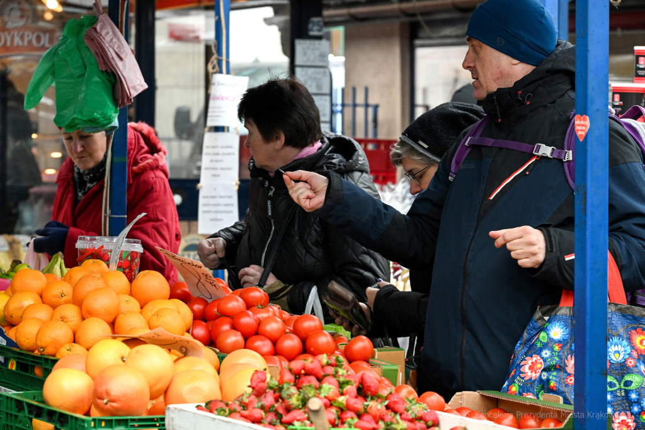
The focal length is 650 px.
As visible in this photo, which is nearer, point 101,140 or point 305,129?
point 305,129

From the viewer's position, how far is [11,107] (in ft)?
19.5

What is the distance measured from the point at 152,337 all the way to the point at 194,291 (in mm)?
806

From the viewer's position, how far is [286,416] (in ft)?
4.84

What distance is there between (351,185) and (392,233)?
25cm

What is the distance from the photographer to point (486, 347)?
6.84 ft

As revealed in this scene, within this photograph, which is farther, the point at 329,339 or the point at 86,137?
the point at 86,137

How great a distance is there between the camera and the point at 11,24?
19.5 feet

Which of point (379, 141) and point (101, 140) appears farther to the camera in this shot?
point (379, 141)

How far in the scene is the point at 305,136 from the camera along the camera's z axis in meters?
3.11

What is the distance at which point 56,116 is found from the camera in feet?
9.77

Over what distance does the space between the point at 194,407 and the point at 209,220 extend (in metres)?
3.10

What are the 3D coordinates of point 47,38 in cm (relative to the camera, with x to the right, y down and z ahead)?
(-255, -163, 605)

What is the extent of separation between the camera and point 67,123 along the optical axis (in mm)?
2941

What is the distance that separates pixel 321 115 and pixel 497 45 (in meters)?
4.15

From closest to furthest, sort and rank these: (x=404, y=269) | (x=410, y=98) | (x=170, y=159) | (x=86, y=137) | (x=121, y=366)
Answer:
(x=121, y=366) < (x=86, y=137) < (x=404, y=269) < (x=170, y=159) < (x=410, y=98)

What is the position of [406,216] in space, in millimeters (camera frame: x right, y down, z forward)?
(331, 7, 2574)

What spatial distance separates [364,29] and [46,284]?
8.80 metres

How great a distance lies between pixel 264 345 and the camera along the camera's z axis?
209 cm

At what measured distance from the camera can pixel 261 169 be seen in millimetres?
3213

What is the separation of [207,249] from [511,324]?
6.22 feet

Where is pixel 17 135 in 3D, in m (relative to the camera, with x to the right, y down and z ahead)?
(-2.80, -0.74, 6.01)

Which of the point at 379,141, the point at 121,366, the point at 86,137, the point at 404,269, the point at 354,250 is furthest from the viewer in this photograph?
the point at 379,141
